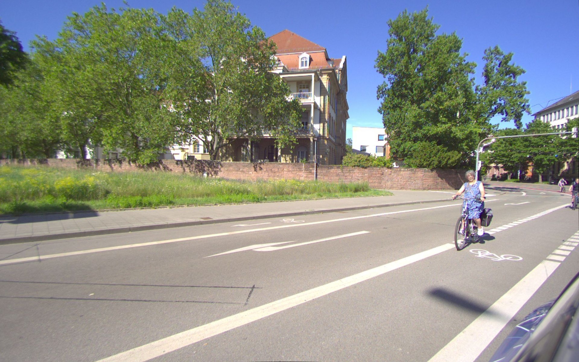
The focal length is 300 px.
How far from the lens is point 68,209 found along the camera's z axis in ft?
31.5

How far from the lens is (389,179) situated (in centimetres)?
3054

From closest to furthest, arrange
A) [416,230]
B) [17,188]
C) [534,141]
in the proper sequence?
[416,230] → [17,188] → [534,141]

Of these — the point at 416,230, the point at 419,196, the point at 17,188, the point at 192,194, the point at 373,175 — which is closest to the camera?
the point at 416,230

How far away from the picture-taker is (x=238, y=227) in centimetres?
874

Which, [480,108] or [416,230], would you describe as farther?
[480,108]

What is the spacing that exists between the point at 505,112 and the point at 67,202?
124 feet

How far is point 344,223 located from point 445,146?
26.7m

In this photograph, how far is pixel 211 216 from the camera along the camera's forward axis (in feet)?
32.5

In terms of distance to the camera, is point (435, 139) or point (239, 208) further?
point (435, 139)

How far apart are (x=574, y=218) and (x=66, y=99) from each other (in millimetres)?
42812

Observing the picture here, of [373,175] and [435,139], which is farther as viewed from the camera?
[435,139]

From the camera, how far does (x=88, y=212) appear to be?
32.1ft

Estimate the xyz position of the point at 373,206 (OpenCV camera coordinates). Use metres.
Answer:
(4.51, 1.42, 15.30)

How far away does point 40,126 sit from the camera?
38384mm

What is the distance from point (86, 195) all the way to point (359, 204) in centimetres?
1195

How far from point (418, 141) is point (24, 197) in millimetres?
33759

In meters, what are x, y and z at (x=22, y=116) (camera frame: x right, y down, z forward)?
(-31.03, -6.87, 35.29)

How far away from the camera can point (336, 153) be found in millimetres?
52810

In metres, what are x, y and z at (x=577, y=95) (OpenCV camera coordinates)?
(70.67, -19.18, 72.39)

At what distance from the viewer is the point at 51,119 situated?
33.1 meters

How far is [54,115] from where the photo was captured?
33.1 metres

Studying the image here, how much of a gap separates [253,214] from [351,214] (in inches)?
158
